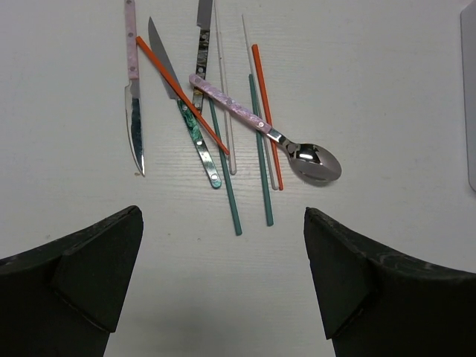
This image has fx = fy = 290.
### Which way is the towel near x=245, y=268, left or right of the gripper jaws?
No towel in view.

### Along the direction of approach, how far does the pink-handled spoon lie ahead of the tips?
19.0 centimetres.

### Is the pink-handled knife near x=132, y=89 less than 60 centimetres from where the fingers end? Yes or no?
Yes.

